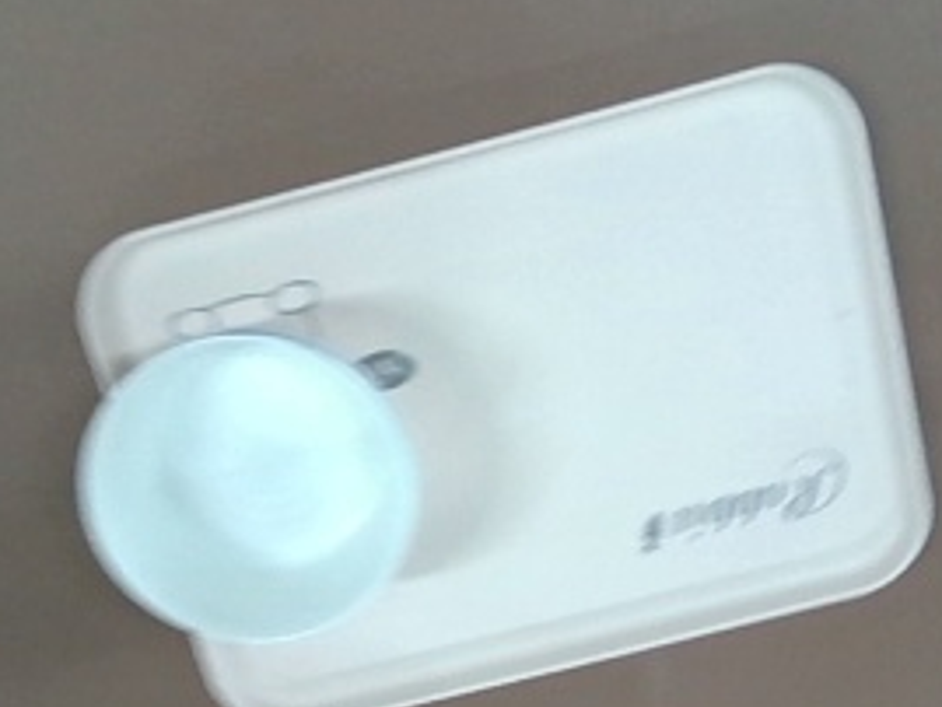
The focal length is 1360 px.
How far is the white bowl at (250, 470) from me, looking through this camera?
~53.3 cm

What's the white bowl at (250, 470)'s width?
~12.6 cm

